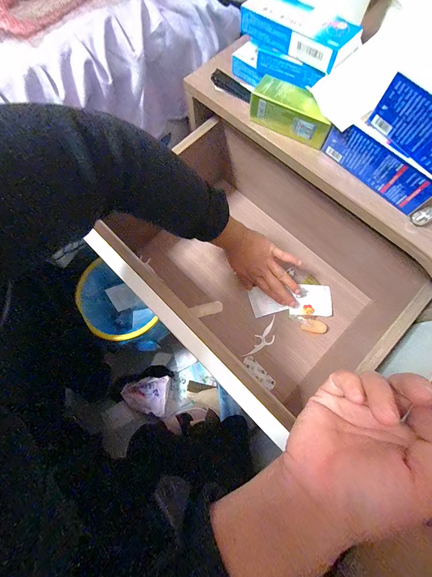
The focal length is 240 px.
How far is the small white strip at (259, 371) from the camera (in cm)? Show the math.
Edge pixels: (244, 358), (273, 388)
Actual size ≈ 7.8 cm
Size in the image = √((273 - 244)² + (388 - 358)²) = 42 px
Depth = focal length · actual size / size in the image = 240 · 7.8 / 42 = 44.6 cm
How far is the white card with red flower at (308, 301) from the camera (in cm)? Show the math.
Edge pixels: (288, 309), (332, 309)
Actual size ≈ 8.5 cm
Size in the image = 332 - 288 = 44 px
Depth = focal length · actual size / size in the image = 240 · 8.5 / 44 = 46.4 cm
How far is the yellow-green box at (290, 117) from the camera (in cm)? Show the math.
Edge pixels: (251, 93), (331, 127)
Actual size ≈ 11.4 cm
Size in the image = √((331 - 251)² + (127 - 93)²) = 87 px
Depth = focal length · actual size / size in the image = 240 · 11.4 / 87 = 31.4 cm
